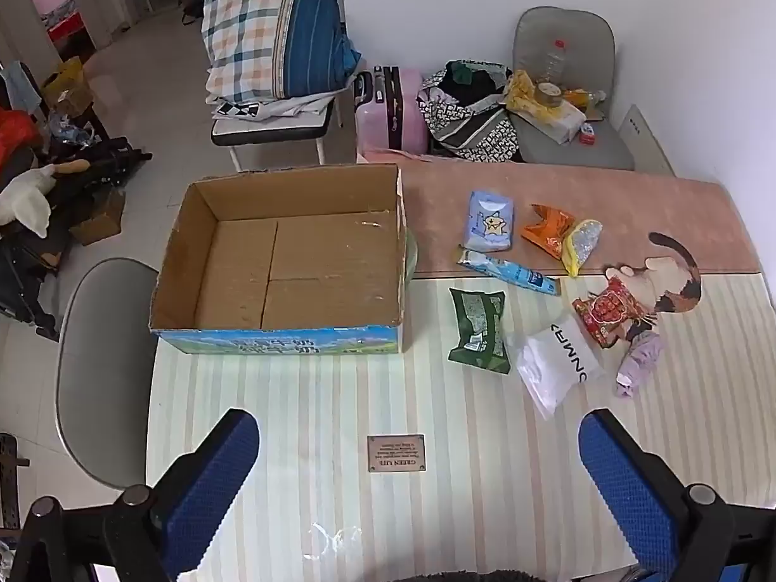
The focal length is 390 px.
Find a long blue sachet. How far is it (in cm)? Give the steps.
Position in the image: (508, 269)
Opposite edges: (461, 256), (558, 289)
Size in the image = sqrt((558 - 461)**2 + (289 - 256)**2) = 102 px
Physical size ~ 16.3 cm
Distance from the camera = focal length * physical size / size in the image = 390 * 16.3 / 102 = 62.3 cm
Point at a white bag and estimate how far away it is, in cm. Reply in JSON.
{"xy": [555, 364], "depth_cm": 49.4}
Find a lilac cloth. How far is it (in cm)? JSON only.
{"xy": [641, 364], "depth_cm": 51.0}
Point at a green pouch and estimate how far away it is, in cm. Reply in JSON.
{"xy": [479, 329], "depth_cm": 53.1}
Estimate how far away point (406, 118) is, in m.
1.15
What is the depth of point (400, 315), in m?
0.46
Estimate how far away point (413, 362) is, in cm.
54.6
